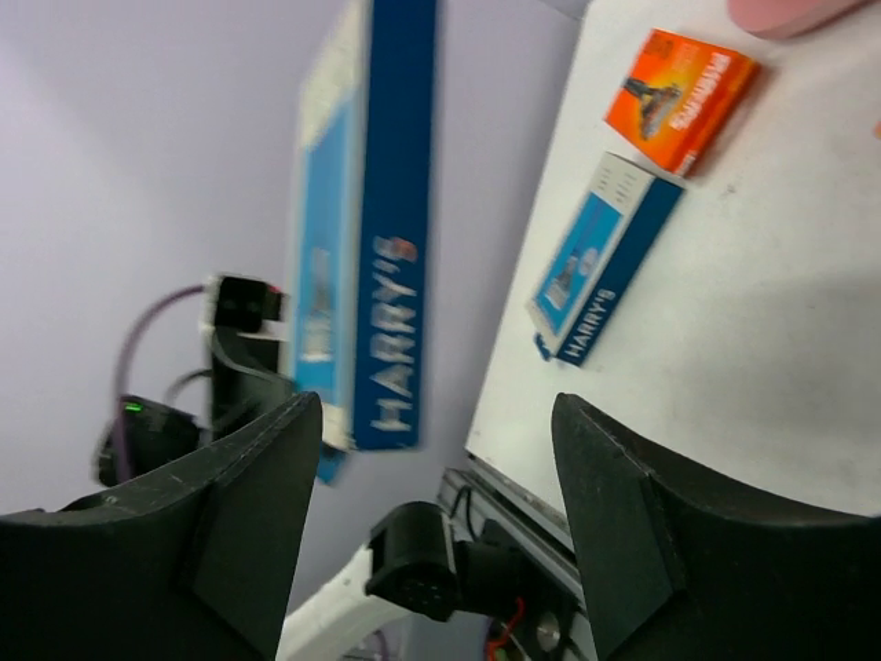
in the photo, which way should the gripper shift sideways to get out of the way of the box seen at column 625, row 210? left
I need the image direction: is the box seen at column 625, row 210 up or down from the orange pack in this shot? down
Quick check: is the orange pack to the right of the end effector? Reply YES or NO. YES
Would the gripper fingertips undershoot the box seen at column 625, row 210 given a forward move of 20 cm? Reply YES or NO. YES
